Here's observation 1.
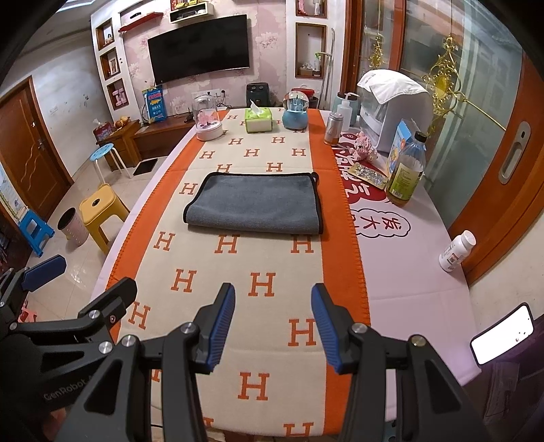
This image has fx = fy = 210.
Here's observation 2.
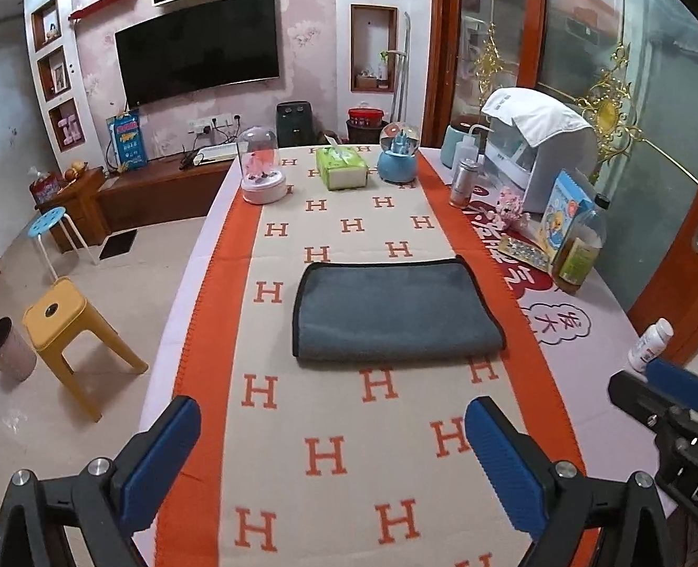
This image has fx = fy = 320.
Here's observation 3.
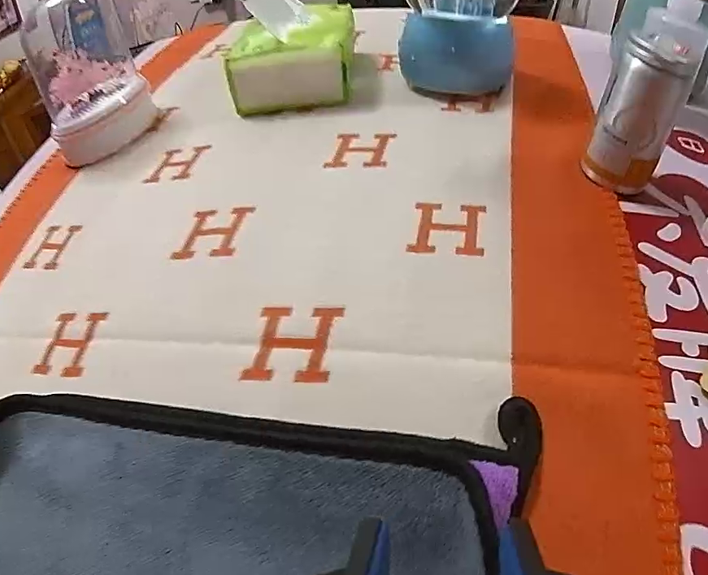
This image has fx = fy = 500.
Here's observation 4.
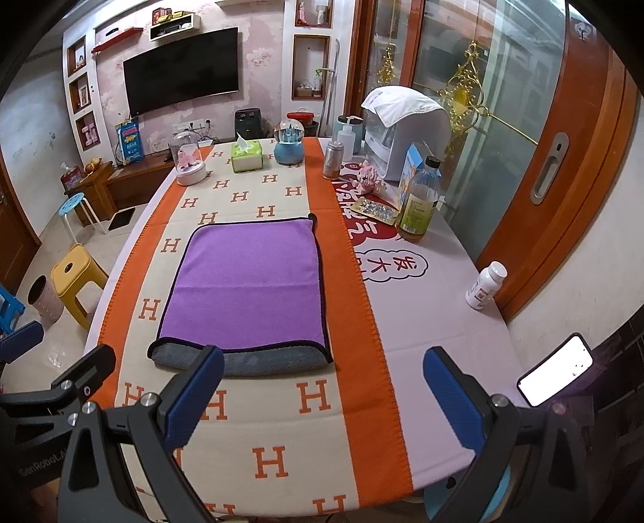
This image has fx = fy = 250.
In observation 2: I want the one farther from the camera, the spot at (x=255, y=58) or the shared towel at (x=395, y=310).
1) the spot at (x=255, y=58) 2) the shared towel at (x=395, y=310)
1) the spot at (x=255, y=58)
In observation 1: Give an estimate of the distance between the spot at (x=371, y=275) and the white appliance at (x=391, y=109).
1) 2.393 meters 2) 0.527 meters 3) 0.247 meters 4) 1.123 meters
2) 0.527 meters
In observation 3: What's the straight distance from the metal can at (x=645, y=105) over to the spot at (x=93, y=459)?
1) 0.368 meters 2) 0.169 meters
1) 0.368 meters
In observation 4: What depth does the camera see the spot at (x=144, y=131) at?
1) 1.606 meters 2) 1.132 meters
1) 1.606 meters
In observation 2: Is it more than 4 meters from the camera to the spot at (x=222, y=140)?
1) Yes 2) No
2) No
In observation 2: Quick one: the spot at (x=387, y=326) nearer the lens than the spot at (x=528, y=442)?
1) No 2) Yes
1) No
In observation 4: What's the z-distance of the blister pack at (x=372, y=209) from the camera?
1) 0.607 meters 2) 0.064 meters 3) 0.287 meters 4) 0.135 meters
1) 0.607 meters
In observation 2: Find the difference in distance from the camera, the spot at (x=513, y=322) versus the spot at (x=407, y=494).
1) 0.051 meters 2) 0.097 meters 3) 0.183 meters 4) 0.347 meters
3) 0.183 meters
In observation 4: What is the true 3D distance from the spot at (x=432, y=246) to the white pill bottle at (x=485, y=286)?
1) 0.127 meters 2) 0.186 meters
2) 0.186 meters
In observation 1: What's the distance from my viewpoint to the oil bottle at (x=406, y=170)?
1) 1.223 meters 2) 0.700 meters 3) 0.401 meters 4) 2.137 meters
3) 0.401 meters
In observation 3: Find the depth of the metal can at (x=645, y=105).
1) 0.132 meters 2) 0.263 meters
2) 0.263 meters
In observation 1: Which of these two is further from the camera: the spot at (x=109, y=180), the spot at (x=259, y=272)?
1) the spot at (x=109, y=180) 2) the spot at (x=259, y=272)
1) the spot at (x=109, y=180)
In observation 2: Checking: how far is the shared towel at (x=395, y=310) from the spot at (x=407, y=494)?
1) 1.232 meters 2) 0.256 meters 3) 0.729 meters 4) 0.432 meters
2) 0.256 meters
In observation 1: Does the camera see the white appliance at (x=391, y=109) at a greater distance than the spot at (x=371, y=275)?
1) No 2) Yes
2) Yes
